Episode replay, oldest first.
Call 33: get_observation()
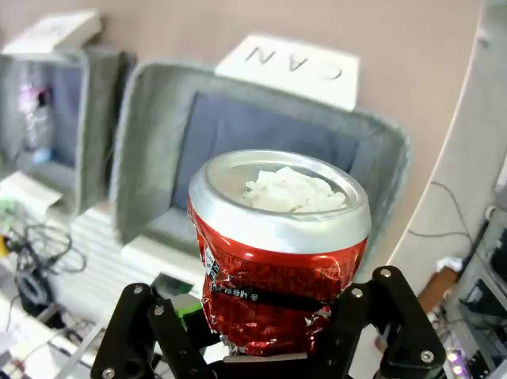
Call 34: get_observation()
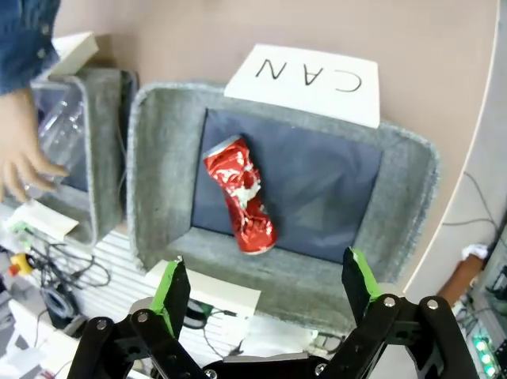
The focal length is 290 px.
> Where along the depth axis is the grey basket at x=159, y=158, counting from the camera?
Approximately 0.323m
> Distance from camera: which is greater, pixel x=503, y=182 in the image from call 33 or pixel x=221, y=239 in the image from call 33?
Pixel x=503, y=182 in the image from call 33
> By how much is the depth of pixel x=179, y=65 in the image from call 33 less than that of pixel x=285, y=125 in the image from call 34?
0.067m
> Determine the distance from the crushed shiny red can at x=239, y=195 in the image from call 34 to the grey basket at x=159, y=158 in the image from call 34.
Approximately 0.105m
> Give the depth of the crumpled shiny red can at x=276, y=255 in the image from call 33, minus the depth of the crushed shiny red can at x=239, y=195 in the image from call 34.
-0.215m
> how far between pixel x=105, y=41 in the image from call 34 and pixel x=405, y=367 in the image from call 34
Approximately 2.193m
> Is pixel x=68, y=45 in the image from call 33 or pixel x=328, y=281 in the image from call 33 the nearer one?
Pixel x=328, y=281 in the image from call 33
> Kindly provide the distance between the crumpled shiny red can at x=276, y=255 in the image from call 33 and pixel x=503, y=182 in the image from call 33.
Approximately 1.563m
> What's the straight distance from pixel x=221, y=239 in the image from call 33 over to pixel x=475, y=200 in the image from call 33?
Approximately 1.514m
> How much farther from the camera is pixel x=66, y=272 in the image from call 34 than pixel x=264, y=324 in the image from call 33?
0.621m
